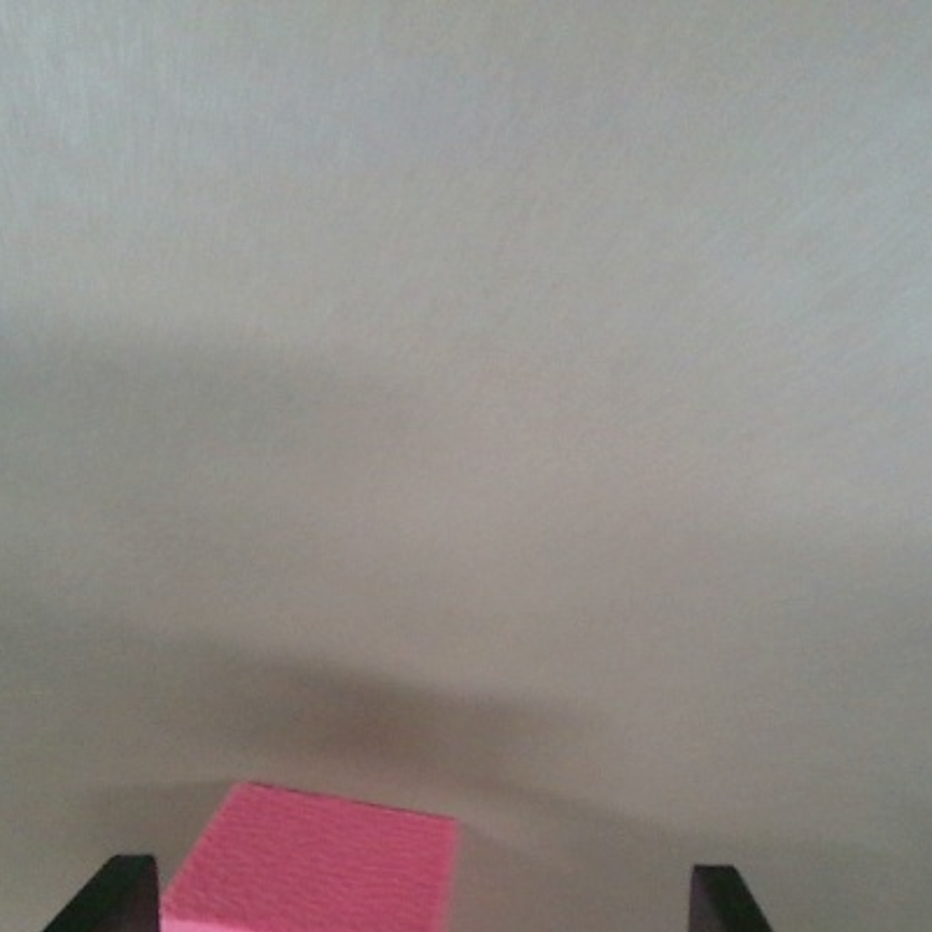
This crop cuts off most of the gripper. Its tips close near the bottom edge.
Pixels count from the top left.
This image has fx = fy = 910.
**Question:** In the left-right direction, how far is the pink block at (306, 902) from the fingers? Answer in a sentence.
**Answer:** The left/right gap between the gripper fingers and the pink block at (306, 902) measures 29 mm to the left.

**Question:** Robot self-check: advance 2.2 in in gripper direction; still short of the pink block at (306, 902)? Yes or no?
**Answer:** no

